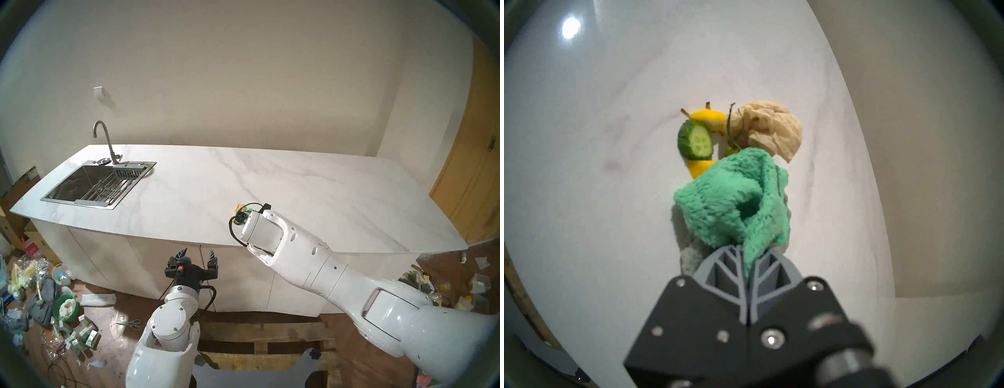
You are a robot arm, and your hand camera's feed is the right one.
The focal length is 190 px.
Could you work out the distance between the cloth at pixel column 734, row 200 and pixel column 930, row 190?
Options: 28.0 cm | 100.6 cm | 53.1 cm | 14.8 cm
100.6 cm
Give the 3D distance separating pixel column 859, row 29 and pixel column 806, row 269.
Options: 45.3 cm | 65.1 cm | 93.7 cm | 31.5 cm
93.7 cm
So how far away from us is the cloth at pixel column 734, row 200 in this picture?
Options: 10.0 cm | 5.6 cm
10.0 cm
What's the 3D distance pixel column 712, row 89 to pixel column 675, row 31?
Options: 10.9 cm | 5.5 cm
5.5 cm
